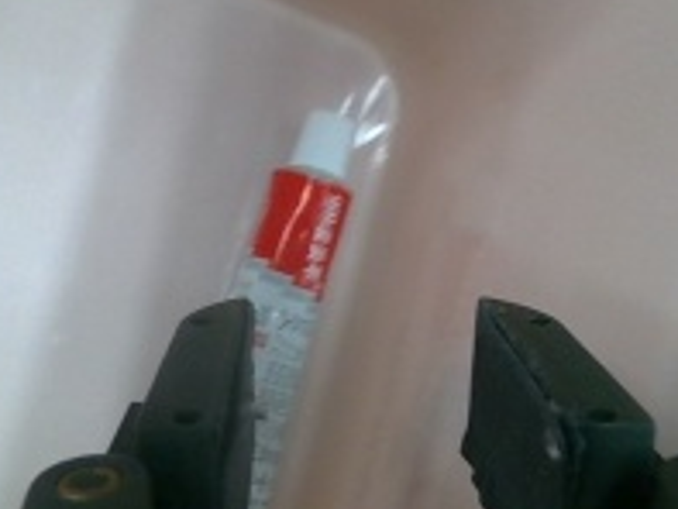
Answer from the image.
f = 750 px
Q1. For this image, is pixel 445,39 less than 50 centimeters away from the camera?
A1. Yep.

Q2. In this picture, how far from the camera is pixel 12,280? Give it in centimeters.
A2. About 17.7 centimeters.

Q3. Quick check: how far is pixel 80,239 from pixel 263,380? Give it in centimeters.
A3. About 5.8 centimeters.

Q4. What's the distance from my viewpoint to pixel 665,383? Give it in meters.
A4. About 0.104 meters.

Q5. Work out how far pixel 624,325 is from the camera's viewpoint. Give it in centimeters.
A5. About 11.5 centimeters.

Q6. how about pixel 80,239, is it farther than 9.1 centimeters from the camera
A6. Yep.

